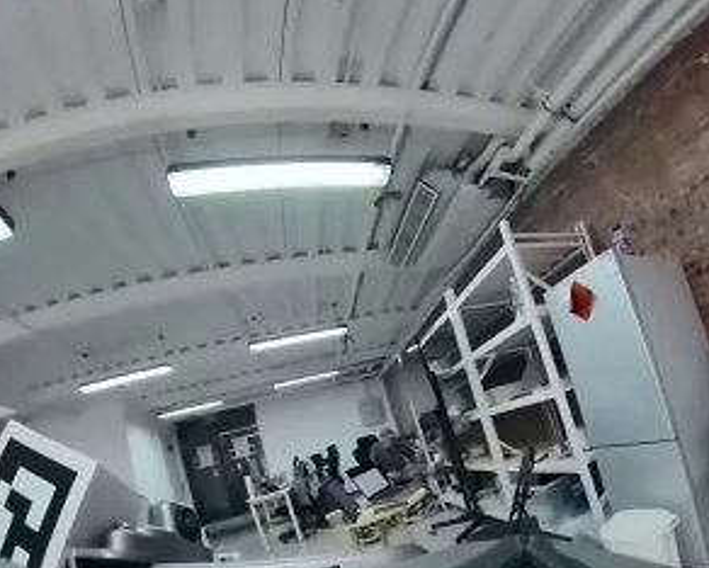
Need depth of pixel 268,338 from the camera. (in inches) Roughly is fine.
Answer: ~192 in
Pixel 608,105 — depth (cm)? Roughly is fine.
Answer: ~190 cm
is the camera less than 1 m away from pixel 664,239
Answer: no
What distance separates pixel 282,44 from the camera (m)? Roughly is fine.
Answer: ~1.98 m
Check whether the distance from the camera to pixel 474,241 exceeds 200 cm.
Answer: yes
